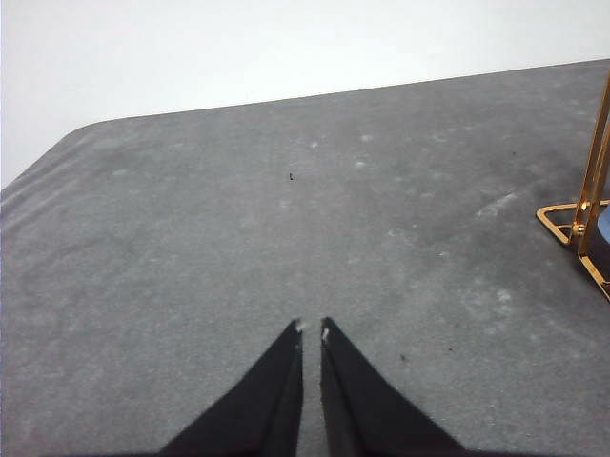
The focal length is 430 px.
I want to know how far the cup holder at (584,214) is from the camera.
[A] 30 cm
[B] 16 cm
[C] 9 cm
Answer: [A] 30 cm
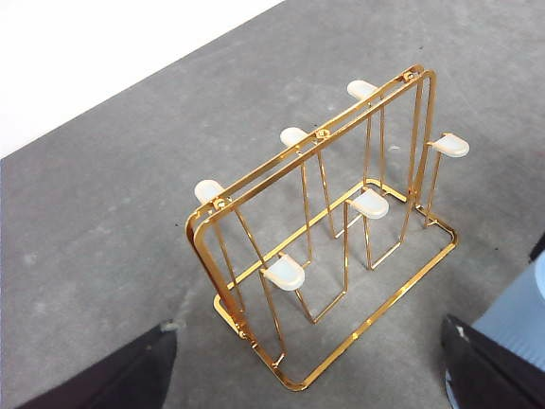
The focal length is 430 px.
I want to know how far the empty cup holder at (322,238) is from the camera.
[A] 70 cm
[B] 30 cm
[C] 46 cm
[D] 106 cm
Answer: [C] 46 cm
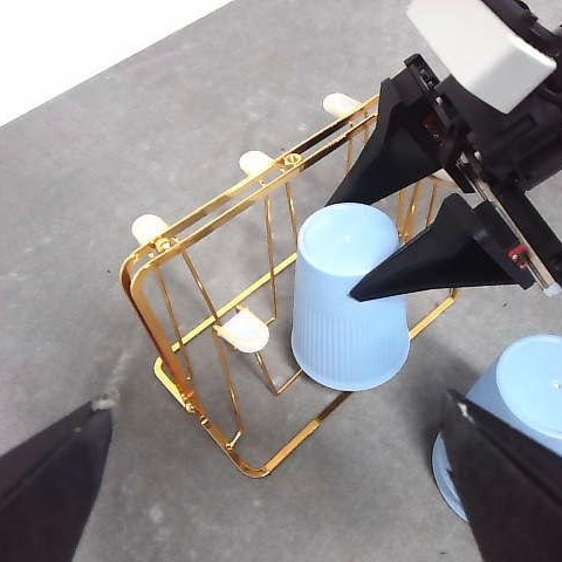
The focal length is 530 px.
I want to know how far the blue cup is from the camera.
[A] 30 cm
[B] 48 cm
Answer: [A] 30 cm
